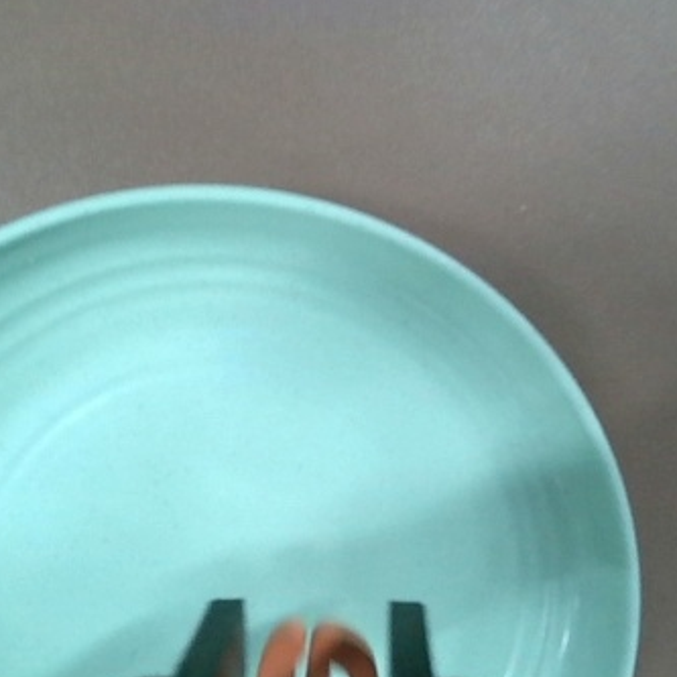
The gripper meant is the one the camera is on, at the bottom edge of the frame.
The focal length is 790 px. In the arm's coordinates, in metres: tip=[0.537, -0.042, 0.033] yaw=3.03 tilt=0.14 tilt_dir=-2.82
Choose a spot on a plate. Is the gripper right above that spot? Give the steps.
Plate: pixel (151, 403)
Spot straight below the gripper: (319, 651)
Gap right in the picture: about -0.037 m
Gap up in the picture: about 0.050 m
Picture right, in the arm's axes = (cos(yaw), sin(yaw)) = (cos(3.03), sin(3.03)) = (-0.994, 0.111)
Picture up, in the arm's axes = (-sin(yaw), cos(yaw)) = (-0.111, -0.994)
Move = gap right * picture right + gap up * picture up = -0.037 * (-0.994, 0.111) + 0.050 * (-0.111, -0.994) = (0.031, -0.054) m
New position = tip + move = (0.537, -0.042) + (0.031, -0.054) = (0.568, -0.096) m
Length of the move = sqrt(0.031^2 + (-0.054)^2) = 0.062 m
Lined up (within 0.02 m)? 0.062 >= 0.02, so no
